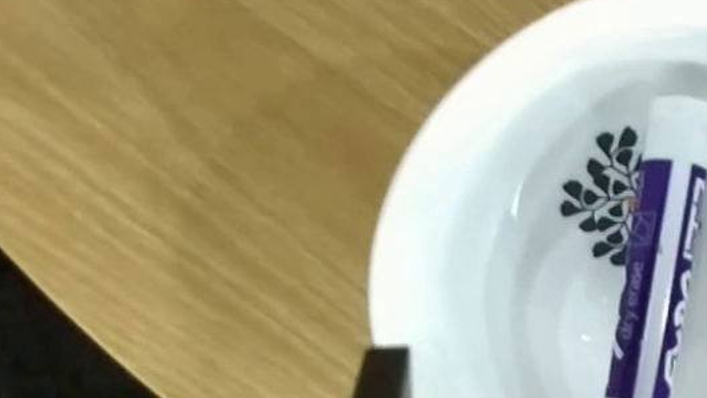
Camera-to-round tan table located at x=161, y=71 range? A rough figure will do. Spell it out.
Twenty-seven centimetres
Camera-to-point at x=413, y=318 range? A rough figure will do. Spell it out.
Twenty-two centimetres
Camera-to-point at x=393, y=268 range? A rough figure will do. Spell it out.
Twenty-one centimetres
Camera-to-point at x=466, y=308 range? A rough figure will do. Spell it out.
Twenty-four centimetres
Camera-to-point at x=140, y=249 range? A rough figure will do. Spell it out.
Twenty-nine centimetres
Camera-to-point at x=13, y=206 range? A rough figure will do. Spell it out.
Twenty-nine centimetres
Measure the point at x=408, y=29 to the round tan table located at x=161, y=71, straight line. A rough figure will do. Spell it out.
Seven centimetres
